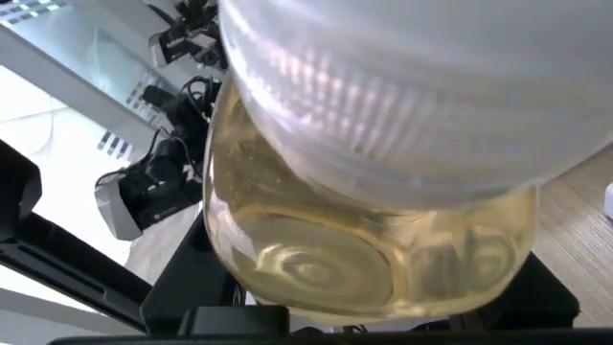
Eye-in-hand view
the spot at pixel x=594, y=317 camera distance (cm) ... 29.9
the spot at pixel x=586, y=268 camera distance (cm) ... 32.6
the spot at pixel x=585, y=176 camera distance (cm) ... 37.5
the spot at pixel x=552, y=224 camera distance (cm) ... 36.9
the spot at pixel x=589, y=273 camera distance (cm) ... 32.2
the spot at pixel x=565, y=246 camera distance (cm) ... 34.8
